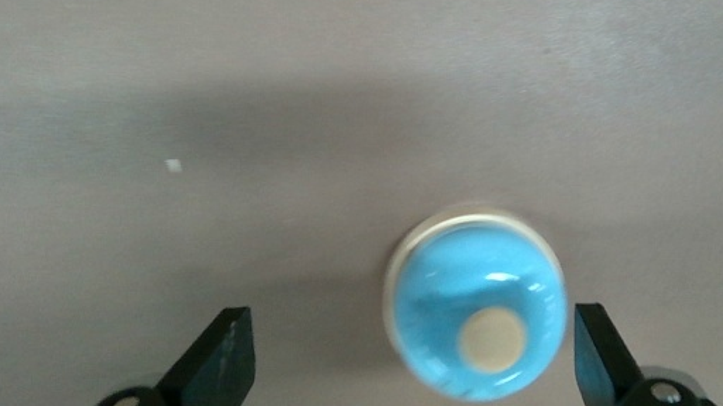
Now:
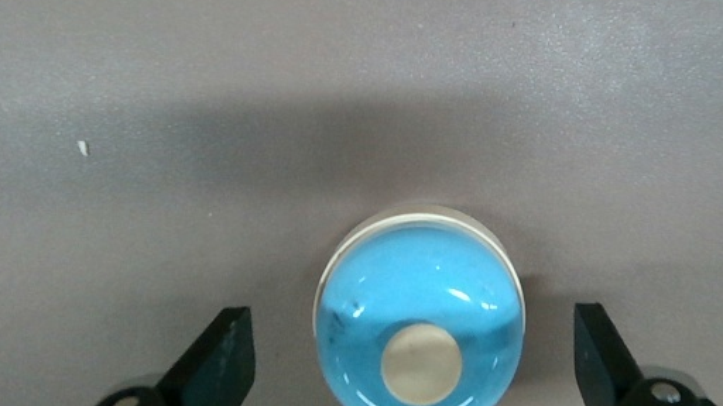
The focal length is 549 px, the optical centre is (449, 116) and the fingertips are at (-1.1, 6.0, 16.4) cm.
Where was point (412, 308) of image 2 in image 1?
[480, 296]
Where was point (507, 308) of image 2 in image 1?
[553, 289]
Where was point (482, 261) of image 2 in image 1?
[522, 250]
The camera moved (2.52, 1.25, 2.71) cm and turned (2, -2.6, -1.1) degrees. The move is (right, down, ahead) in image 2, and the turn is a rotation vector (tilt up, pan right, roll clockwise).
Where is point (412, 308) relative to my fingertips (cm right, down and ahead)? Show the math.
In image 1: (480, 296)
Lens distortion: small
Without the rotation = (480, 296) rotated by (-2, 2.6, 1.1) degrees = (502, 319)
Parallax in x = 502 − 412 = 90 px
Pixels from centre = 502 − 449 = 53 px
Depth = (focal length × move right − pixels from centre × move ahead) / parallax = (549 × 2.52 − 53 × 2.71) / 90 = (1383.48 − 143.63) / 90 = 1239.85 / 90 = 13.8 cm
Right of the camera = (x − centre x) × depth / focal length = (412 − 449) × 13.8 / 549 = -0.9 cm
Down from the camera = (y − centre y) × depth / focal length = (308 − 116) × 13.8 / 549 = 4.8 cm
Offset = (right, down, depth) − fingertips = (-0.9, 4.8, 13.8) − (-1.1, 6.0, 16.4) = (0.2, -1.2, -2.6) cm
Between the fingers? maybe
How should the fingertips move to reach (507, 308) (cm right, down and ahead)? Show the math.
In image 1: (553, 289)
Lens distortion: small
Without the rotation = (553, 289) rotated by (-2, 2.6, 1.1) degrees = (577, 314)
Parallax in x = 577 − 507 = 70 px
Pixels from centre = 577 − 449 = 128 px
Depth = (focal length × move right − pixels from centre × move ahead) / parallax = (549 × 2.52 − 128 × 2.71) / 70 = (1383.48 − 346.88) / 70 = 1036.6 / 70 = 14.8 cm
Right of the camera = (x − centre x) × depth / focal length = (507 − 449) × 14.8 / 549 = 1.6 cm
Down from the camera = (y − centre y) × depth / focal length = (308 − 116) × 14.8 / 549 = 5.2 cm
Offset = (right, down, depth) − fingertips = (1.6, 5.2, 14.8) − (-1.1, 6.0, 16.4) = (2.7, -0.8, -1.6) cm
Between the fingers? maybe
